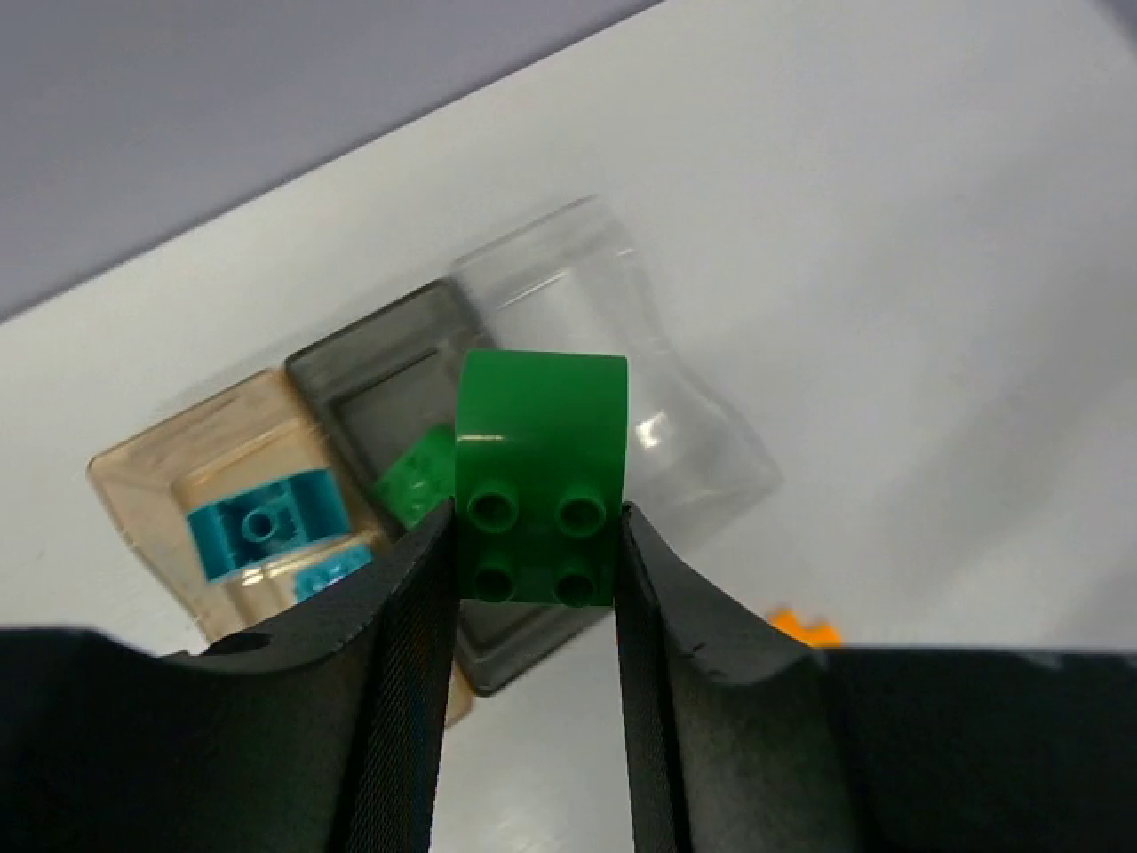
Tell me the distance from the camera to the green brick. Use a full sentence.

The camera depth at the green brick is 0.127 m.

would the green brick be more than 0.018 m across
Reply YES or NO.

YES

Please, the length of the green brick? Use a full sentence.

Lengthwise, the green brick comes in at around 0.049 m.

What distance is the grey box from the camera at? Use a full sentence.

The grey box is at a depth of 0.352 m.

